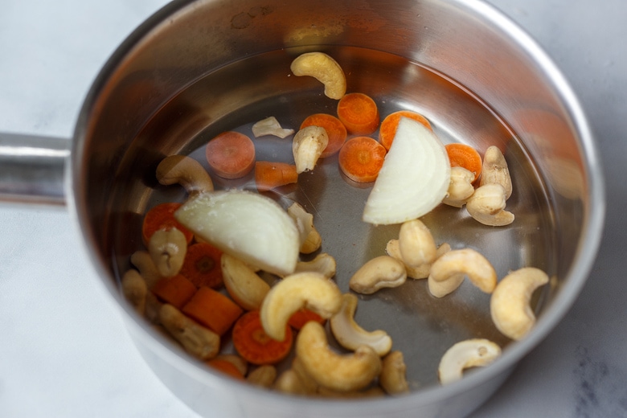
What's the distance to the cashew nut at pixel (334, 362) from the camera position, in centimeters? The image puts the cashew nut at pixel (334, 362) at a depth of 29.5 cm.
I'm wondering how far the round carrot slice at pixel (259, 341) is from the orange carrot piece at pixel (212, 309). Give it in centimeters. The straight-line distance between the orange carrot piece at pixel (212, 309) and the round carrot slice at pixel (259, 341) is 1.9 cm.
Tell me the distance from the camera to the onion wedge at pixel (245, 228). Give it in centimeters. The estimated depth of the onion wedge at pixel (245, 228) from the camera is 33.7 cm.
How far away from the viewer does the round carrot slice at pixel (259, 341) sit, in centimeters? The round carrot slice at pixel (259, 341) is at a depth of 32.2 cm.
